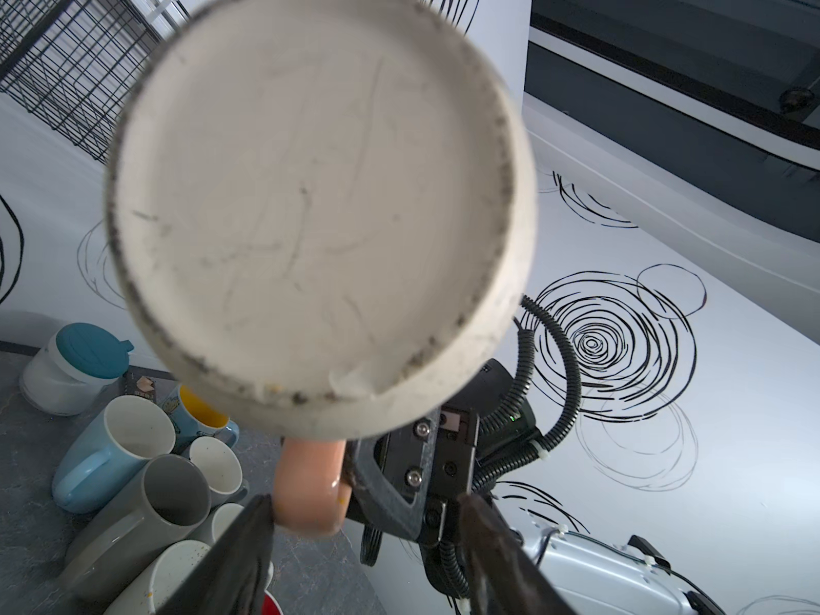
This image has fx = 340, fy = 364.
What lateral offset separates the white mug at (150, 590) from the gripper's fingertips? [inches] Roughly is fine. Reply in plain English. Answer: The side-to-side move that centers the gripper on the white mug at (150, 590) is 7 inches left.
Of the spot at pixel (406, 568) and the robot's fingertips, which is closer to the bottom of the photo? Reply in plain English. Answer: The spot at pixel (406, 568) is closer to the bottom edge than the robot's fingertips.
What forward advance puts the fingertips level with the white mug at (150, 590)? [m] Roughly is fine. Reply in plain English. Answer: The forward offset of the white mug at (150, 590) from the gripper's fingertips along the gripper's pointing direction is 0.10 meters.
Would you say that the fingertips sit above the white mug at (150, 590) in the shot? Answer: Yes.
